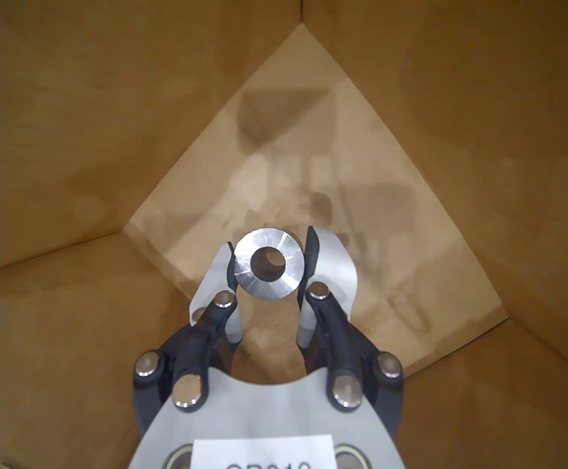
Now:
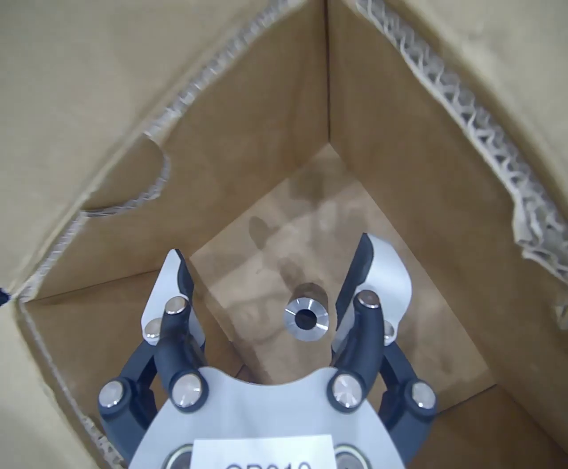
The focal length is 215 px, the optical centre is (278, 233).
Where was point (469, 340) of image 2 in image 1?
[482, 274]
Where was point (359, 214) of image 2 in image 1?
[351, 132]
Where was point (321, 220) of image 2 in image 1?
[300, 146]
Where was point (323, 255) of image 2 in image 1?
[307, 193]
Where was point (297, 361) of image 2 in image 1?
[287, 324]
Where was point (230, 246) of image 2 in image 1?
[181, 197]
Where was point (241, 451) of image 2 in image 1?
on the gripper
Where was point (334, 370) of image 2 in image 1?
on the gripper
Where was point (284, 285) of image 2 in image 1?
hidden
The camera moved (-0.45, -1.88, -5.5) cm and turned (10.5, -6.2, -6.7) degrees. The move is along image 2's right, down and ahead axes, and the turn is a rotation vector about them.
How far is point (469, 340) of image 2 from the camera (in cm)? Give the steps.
Same point in image 1: (482, 274)
Lens distortion: too large to triangulate
Estimated depth ≈ 19.2 cm
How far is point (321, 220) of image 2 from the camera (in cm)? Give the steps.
Same point in image 1: (300, 146)
Lens distortion: small
Without the rotation = (300, 146) rotated by (-10.5, 6.2, 6.7) degrees = (330, 192)
Disparity in y = 192 - 220 = -28 px
Pixels from centre = 192 - 233 = -41 px
Depth = (focal length × move down - pixels from centre × move ahead) / disparity = (215 × (-1.88) - (-41) × (-5.5)) / (-28) = (-404.2 - 225.5) / (-28) = -629.7 / (-28) = 22.5 cm
